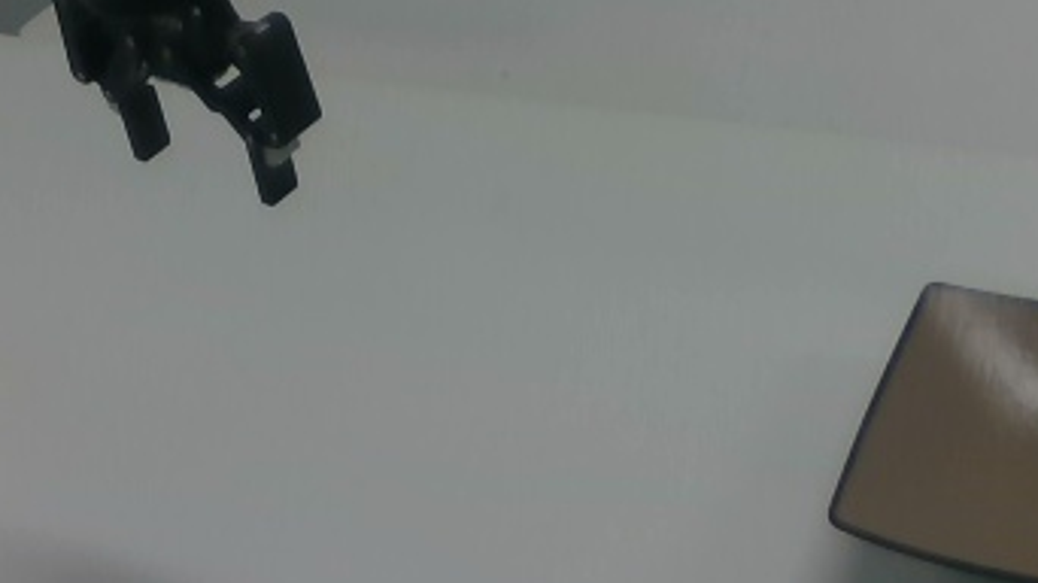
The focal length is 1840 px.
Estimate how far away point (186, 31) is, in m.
0.872
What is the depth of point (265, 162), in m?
0.902
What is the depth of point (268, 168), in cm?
90.3
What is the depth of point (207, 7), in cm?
86.1
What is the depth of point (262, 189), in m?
0.909
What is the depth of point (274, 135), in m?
0.871
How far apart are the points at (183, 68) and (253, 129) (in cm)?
4.4
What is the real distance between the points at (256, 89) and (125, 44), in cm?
7.9
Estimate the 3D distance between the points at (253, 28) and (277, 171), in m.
0.081
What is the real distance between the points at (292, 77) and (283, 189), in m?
0.066
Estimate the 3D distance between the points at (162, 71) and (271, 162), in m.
0.071
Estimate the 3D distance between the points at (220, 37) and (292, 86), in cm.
4.1
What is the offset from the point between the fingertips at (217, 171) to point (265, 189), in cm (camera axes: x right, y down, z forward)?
2.9, 0.9, -4.1
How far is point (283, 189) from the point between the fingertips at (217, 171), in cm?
5.7
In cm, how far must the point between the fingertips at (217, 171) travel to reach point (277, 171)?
6.0
